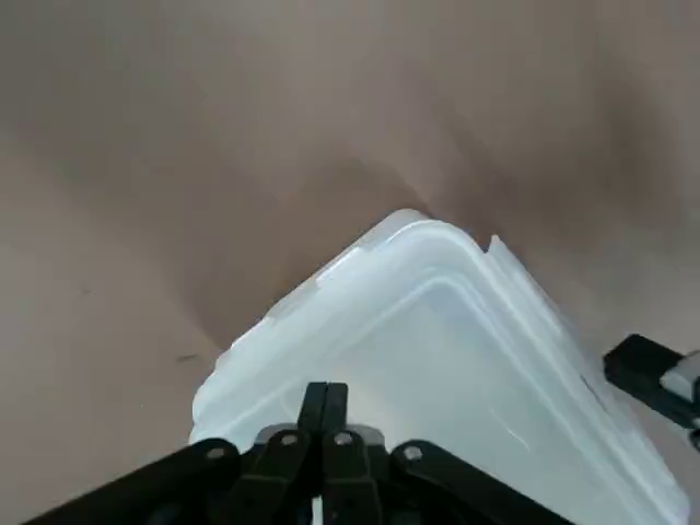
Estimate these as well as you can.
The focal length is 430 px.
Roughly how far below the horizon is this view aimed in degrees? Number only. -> 75
